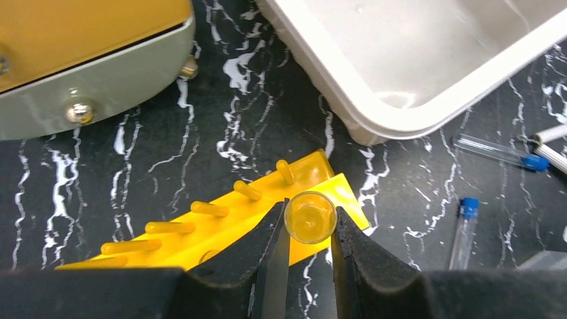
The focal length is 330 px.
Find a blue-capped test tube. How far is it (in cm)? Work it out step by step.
Pixel: (531, 162)
Endpoints: (453, 139), (547, 166)
Size in the image = sqrt((547 - 453)^2 + (166 - 139)^2) = 98 px
Physical size: about 8.5 cm
Depth = focal length * physical size / size in the image = 330 * 8.5 / 98 = 28.6 cm
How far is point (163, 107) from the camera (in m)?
0.314
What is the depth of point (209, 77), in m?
0.319
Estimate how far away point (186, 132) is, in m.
0.310
